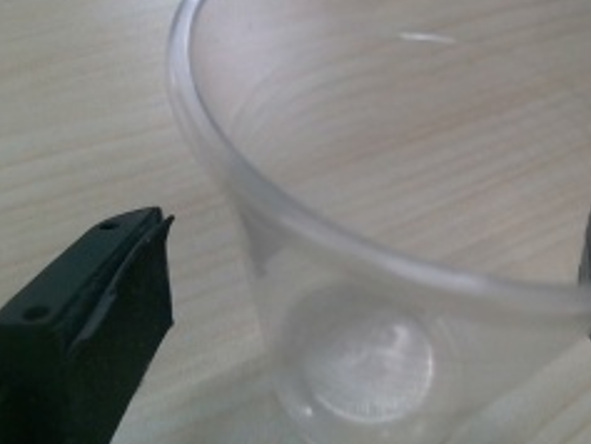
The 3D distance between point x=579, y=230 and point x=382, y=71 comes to 9 centimeters.
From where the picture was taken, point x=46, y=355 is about 6 centimeters away.
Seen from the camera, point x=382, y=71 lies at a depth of 21 centimeters.
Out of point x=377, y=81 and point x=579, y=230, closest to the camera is point x=579, y=230.
